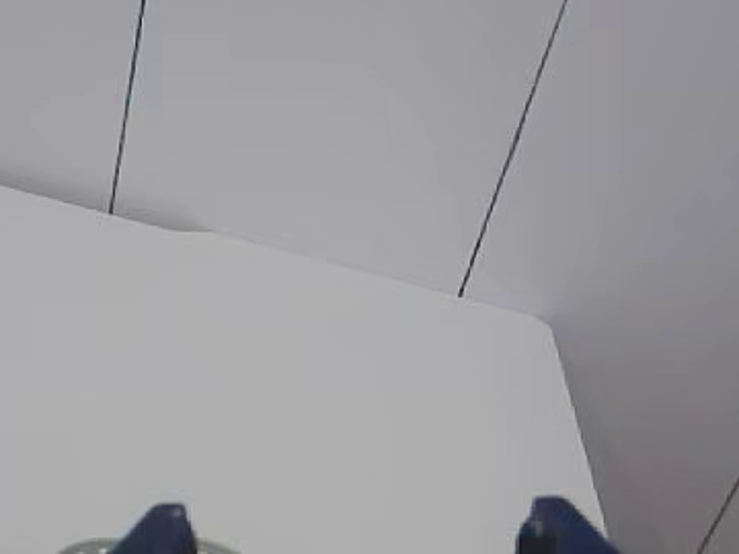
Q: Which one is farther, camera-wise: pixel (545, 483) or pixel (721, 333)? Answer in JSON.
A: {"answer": "pixel (721, 333)"}
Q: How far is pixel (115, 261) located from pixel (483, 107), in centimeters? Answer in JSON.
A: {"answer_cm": 39.6}
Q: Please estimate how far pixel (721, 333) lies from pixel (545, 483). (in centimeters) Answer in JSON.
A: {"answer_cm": 35.6}
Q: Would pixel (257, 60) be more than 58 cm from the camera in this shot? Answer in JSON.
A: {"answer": true}
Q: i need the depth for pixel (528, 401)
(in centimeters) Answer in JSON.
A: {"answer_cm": 97.1}
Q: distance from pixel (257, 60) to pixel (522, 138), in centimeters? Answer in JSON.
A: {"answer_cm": 27.5}
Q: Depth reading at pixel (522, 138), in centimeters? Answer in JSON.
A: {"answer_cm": 101.9}
